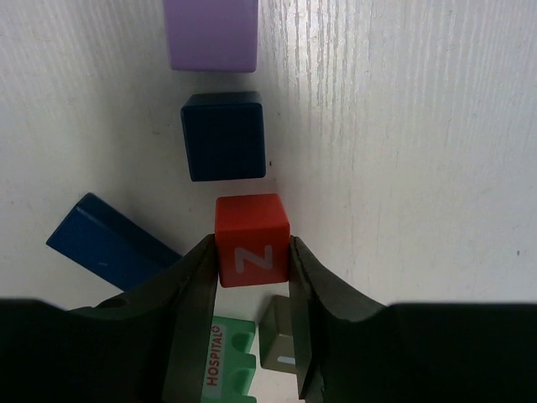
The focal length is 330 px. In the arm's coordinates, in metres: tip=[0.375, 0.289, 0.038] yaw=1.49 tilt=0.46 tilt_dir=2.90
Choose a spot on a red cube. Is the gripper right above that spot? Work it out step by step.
Red cube: at (252, 239)
Going straight down, the gripper lands at: (254, 243)
Gap right in the image ≈ -0.002 m
Gap up in the image ≈ 0.011 m
Image right, in the arm's axes = (cos(yaw), sin(yaw)) = (cos(1.49), sin(1.49)) = (0.081, 0.997)
Image up, in the arm's axes = (-sin(yaw), cos(yaw)) = (-0.997, 0.081)
Move = gap right × image right + gap up × image up = -0.002 × (0.081, 0.997) + 0.011 × (-0.997, 0.081) = (-0.011, -0.001) m
Target = tip + move = (0.375, 0.289) + (-0.011, -0.001) = (0.364, 0.288) m
Length of the move = √((-0.011)² + (-0.001)²) = 0.011 m
Lined up (within 0.02 m)? 0.011 < 0.02, so yes
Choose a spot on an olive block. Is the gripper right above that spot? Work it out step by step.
Olive block: at (281, 342)
Going straight down, the gripper lands at: (254, 243)
Gap right in the image ≈ 0.014 m
Gap up in the image ≈ -0.061 m
Image right, in the arm's axes = (cos(yaw), sin(yaw)) = (cos(1.49), sin(1.49)) = (0.081, 0.997)
Image up, in the arm's axes = (-sin(yaw), cos(yaw)) = (-0.997, 0.081)
Move = gap right × image right + gap up × image up = 0.014 × (0.081, 0.997) + (-0.061) × (-0.997, 0.081) = (0.062, 0.009) m
Target = tip + move = (0.375, 0.289) + (0.062, 0.009) = (0.437, 0.298) m
Length of the move = √(0.062² + 0.009²) = 0.063 m
Lined up (within 0.02 m)? 0.063 ≥ 0.02, so no
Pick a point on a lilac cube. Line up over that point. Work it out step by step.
Lilac cube: at (211, 34)
Going straight down, the gripper lands at: (254, 243)
Gap right in the image ≈ -0.014 m
Gap up in the image ≈ 0.084 m
Image right, in the arm's axes = (cos(yaw), sin(yaw)) = (cos(1.49), sin(1.49)) = (0.081, 0.997)
Image up, in the arm's axes = (-sin(yaw), cos(yaw)) = (-0.997, 0.081)
Move = gap right × image right + gap up × image up = -0.014 × (0.081, 0.997) + 0.084 × (-0.997, 0.081) = (-0.085, -0.007) m
Target = tip + move = (0.375, 0.289) + (-0.085, -0.007) = (0.290, 0.282) m
Length of the move = √((-0.085)² + (-0.007)²) = 0.085 m
Already lined up (within 0.02 m)? 0.085 ≥ 0.02, so no
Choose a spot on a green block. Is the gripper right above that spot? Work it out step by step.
Green block: at (231, 361)
Going straight down, the gripper lands at: (254, 243)
Gap right in the image ≈ -0.013 m
Gap up in the image ≈ -0.071 m
Image right, in the arm's axes = (cos(yaw), sin(yaw)) = (cos(1.49), sin(1.49)) = (0.081, 0.997)
Image up, in the arm's axes = (-sin(yaw), cos(yaw)) = (-0.997, 0.081)
Move = gap right × image right + gap up × image up = -0.013 × (0.081, 0.997) + (-0.071) × (-0.997, 0.081) = (0.070, -0.019) m
Target = tip + move = (0.375, 0.289) + (0.070, -0.019) = (0.445, 0.270) m
Length of the move = √(0.070² + (-0.019)²) = 0.073 m
Lined up (within 0.02 m)? 0.073 ≥ 0.02, so no
